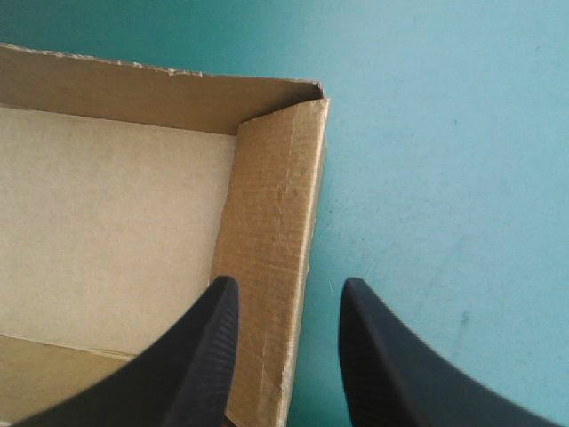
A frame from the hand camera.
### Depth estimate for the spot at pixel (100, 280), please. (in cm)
31.3 cm.

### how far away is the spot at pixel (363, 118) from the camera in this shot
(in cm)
34.1 cm.

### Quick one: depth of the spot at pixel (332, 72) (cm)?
35.0 cm.

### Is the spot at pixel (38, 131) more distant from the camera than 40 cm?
No.

